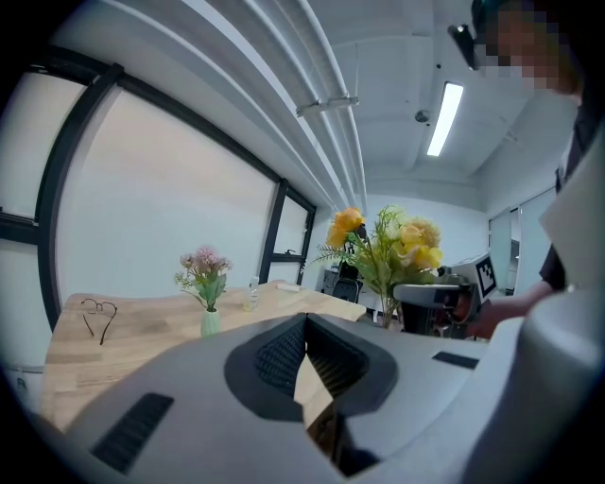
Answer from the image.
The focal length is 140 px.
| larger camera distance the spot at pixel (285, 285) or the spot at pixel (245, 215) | the spot at pixel (245, 215) |
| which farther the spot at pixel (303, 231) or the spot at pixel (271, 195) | the spot at pixel (303, 231) |
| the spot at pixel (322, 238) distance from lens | 2.2 metres |
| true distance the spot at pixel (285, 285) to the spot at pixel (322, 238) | 1.3 metres |
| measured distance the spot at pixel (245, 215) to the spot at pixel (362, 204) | 1.9 metres |
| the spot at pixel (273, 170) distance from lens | 1.4 metres |
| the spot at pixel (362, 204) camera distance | 2.3 metres |
